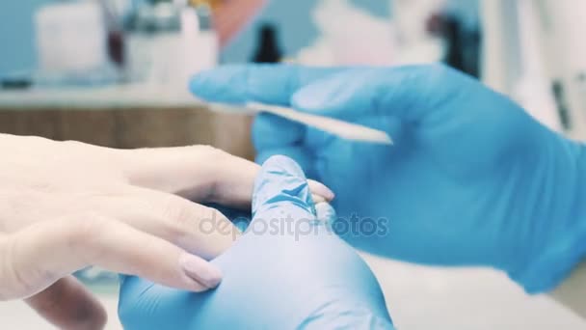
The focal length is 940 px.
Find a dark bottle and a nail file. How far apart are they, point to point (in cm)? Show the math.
Dark bottle: pixel (267, 45), depth ≈ 81.5 cm
Nail file: pixel (313, 122), depth ≈ 48.4 cm
Gap in the image plane ≈ 8.7 cm
Depth gap = 81.5 - 48.4 = 33.1 cm
Total distance = sqrt(gap in the image plane^2 + depth gap^2) = sqrt(8.7^2 + 33.1^2) = 34.2 cm
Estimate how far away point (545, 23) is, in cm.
66.2
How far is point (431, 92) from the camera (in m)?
0.543
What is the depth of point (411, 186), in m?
0.565
